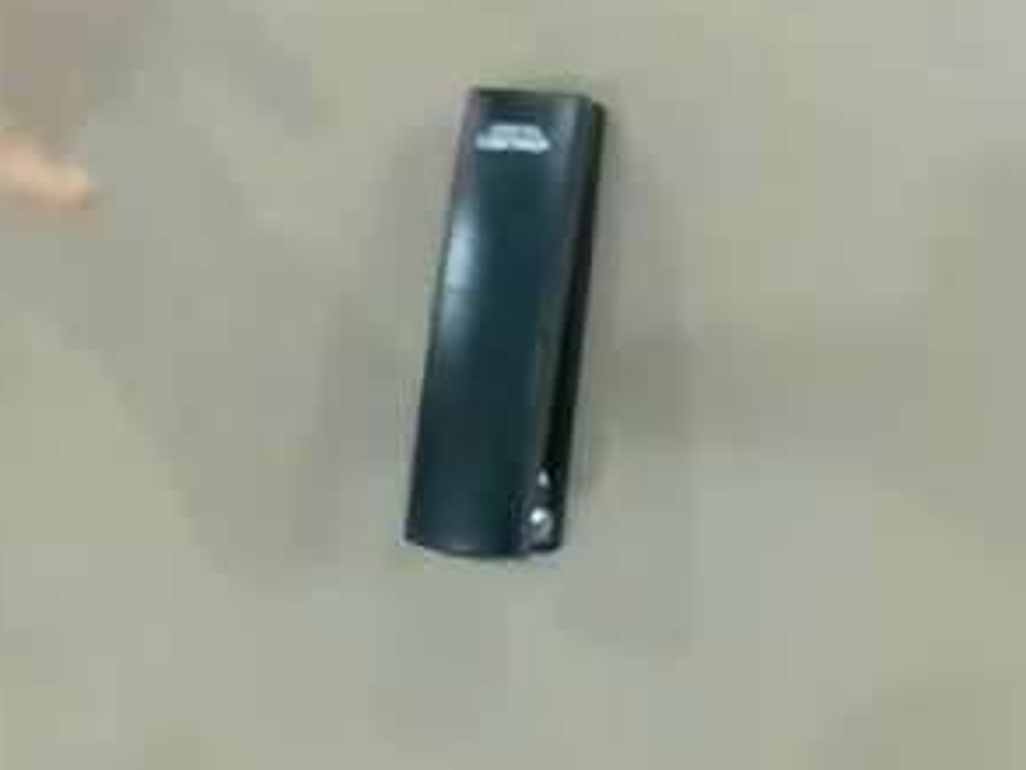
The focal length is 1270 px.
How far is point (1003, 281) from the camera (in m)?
0.30
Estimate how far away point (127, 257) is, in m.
0.36
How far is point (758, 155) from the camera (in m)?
0.31
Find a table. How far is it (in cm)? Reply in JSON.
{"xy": [947, 495], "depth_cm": 31.1}
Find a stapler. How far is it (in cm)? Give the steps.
Location: (505, 323)
Edges: (480, 559), (532, 93)
Size in pixels = √((532 − 480)² + (559 − 93)²) = 469 px
True size ≈ 10.9 cm
Depth = focal length × true size / size in pixels = 1270 × 10.9 / 469 = 29.5 cm
